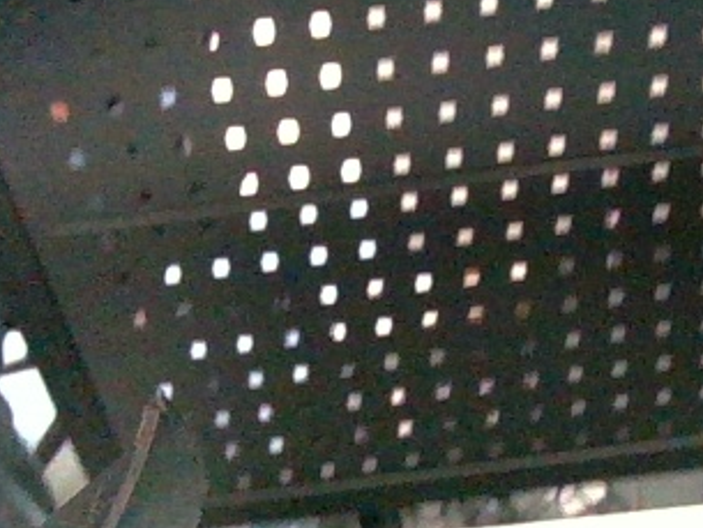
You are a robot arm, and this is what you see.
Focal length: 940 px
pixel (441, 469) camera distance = 78.5 centimetres
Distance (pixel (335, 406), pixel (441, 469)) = 11.0 centimetres
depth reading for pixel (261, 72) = 63.8 centimetres
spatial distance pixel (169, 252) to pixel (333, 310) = 12.5 centimetres
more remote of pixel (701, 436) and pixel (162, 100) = Pixel (701, 436)
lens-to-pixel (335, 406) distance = 75.3 centimetres
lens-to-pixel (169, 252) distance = 70.9 centimetres
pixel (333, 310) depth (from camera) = 70.0 centimetres
